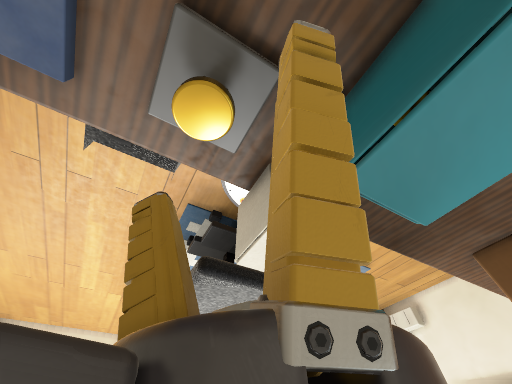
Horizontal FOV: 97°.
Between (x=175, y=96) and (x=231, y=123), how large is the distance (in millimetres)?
65

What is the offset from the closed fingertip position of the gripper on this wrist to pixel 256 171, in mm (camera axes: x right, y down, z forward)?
(0, -28, 274)

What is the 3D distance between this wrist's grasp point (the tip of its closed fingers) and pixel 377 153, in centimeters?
17.1

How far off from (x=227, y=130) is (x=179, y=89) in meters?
0.065

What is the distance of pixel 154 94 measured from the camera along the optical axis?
0.991 ft

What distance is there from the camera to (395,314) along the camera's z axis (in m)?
2.387

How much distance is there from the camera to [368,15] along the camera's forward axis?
26.8 cm

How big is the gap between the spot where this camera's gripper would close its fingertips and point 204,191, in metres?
1.318

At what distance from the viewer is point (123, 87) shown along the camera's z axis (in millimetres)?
316

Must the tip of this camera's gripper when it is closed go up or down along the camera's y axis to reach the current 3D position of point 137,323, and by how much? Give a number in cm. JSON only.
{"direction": "down", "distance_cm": 5.7}

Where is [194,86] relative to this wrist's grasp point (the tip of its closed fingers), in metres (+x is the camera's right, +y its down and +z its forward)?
(-0.065, -0.099, 0.091)

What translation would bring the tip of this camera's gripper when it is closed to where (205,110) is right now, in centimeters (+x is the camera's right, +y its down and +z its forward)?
(-5.7, -8.0, 10.8)

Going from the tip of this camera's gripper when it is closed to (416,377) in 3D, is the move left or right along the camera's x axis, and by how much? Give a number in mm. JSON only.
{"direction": "right", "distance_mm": 25}

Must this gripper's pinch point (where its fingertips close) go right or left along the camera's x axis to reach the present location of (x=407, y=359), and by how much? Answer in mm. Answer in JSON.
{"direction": "right", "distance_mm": 25}

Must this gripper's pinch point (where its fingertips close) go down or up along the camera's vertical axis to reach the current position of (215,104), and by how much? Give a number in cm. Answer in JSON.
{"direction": "up", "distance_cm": 8.5}

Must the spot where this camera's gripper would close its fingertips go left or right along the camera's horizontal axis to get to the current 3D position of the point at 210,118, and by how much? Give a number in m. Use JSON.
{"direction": "left", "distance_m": 0.053}

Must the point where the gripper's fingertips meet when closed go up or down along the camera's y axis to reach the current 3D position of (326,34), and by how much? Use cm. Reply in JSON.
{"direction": "up", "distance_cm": 4.7}

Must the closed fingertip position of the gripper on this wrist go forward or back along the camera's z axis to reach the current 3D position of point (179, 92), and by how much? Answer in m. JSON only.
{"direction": "forward", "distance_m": 0.095}

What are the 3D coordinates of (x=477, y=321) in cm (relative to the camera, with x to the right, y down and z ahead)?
(188.5, 110.2, 192.0)

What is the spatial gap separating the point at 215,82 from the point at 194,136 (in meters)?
0.066
